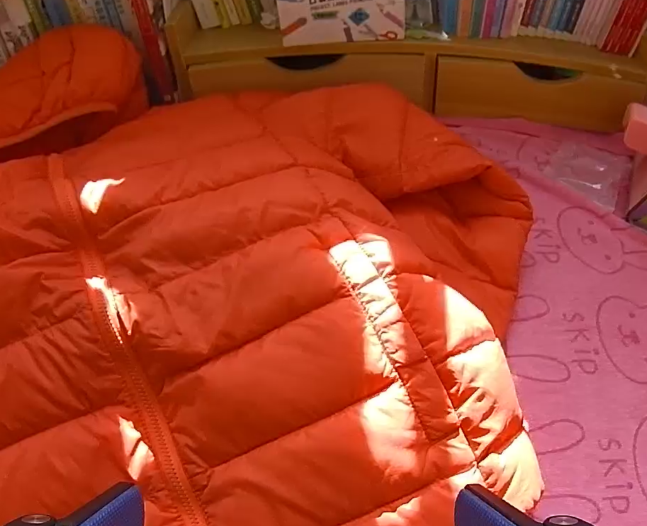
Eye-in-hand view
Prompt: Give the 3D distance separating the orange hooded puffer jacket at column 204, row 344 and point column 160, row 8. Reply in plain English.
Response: About 13.2 in apart.

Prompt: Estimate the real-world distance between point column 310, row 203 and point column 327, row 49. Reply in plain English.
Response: It comes to 7.3 in.

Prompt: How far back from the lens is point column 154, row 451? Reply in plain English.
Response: It's roughly 13.0 in from the lens.

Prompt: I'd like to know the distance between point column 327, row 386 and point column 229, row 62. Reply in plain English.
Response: Roughly 13.2 in in a straight line.

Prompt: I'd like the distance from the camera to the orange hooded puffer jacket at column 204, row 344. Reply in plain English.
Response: Approximately 13.2 in.

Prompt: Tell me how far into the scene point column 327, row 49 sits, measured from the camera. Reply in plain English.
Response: Maybe 18.8 in.

